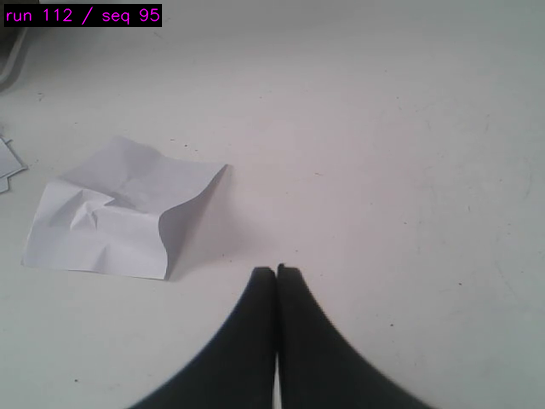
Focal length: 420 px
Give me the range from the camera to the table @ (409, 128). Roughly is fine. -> approximately 38 cm
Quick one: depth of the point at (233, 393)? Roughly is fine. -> approximately 6 cm
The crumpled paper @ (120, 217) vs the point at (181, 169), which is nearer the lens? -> the crumpled paper @ (120, 217)
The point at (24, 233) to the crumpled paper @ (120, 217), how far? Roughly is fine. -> approximately 8 cm
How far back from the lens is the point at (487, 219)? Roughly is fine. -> approximately 30 cm
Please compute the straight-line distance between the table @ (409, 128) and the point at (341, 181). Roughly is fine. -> approximately 10 cm
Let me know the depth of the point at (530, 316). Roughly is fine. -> approximately 24 cm
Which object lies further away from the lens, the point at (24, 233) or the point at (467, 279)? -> the point at (24, 233)
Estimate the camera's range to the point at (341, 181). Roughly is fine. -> approximately 33 cm
